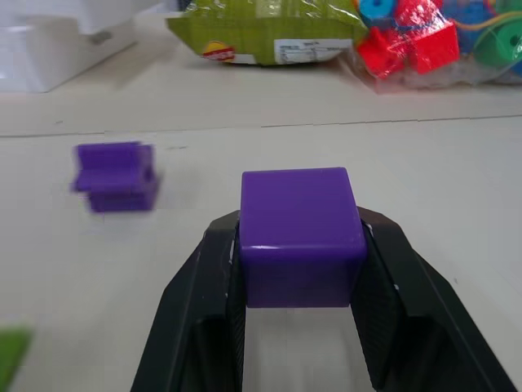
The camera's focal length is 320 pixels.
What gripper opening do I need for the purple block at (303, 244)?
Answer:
2.8 centimeters.
